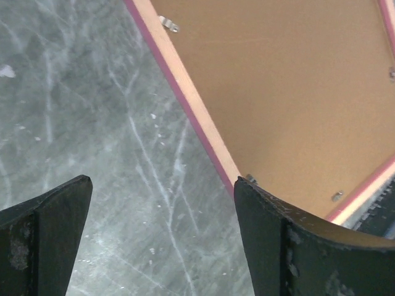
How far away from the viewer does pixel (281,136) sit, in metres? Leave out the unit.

0.339

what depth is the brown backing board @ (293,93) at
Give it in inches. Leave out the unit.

13.7

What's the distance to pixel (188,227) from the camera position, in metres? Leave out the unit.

0.301

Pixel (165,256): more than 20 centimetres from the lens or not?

Yes.

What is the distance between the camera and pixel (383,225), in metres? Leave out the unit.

0.449

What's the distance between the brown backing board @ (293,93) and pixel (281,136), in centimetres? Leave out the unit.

5.9

